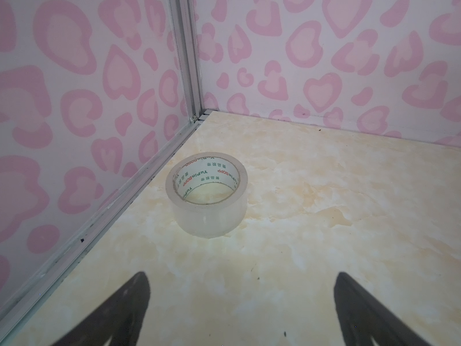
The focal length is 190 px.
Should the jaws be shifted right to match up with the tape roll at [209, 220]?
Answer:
No
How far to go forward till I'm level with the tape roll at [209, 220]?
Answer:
Measured along the approach axis, the fingertips are short of the tape roll at [209, 220] by 0.10 metres.
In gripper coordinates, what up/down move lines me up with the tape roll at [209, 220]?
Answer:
The gripper's vertical error to the tape roll at [209, 220], expressed in its own frame, is 0.05 metres down.
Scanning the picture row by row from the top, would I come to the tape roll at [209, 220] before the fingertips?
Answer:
Yes.
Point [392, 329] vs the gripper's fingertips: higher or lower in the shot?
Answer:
In the shot, point [392, 329] appears lower than the gripper's fingertips.
